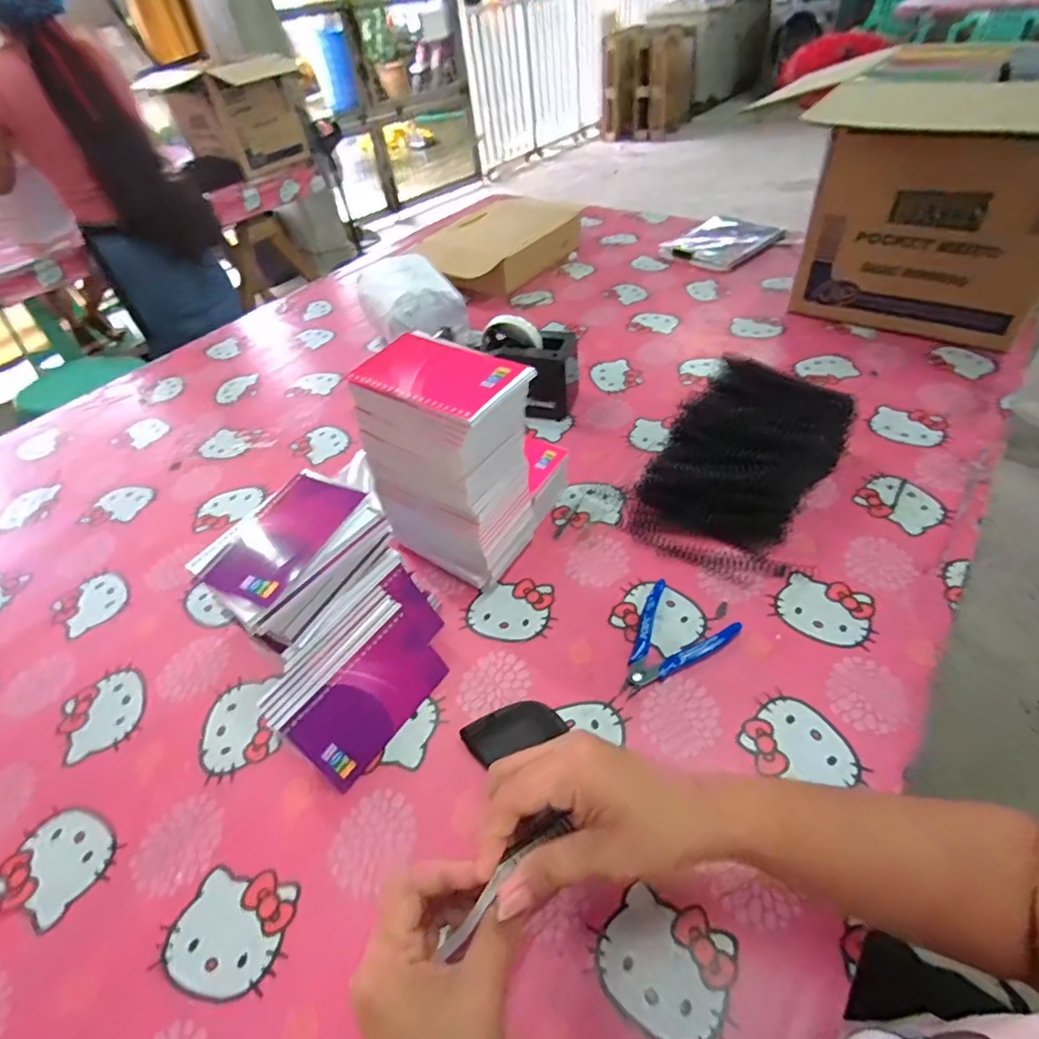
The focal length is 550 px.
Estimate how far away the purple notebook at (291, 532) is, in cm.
46.3
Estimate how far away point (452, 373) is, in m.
0.45
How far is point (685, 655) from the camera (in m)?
0.48
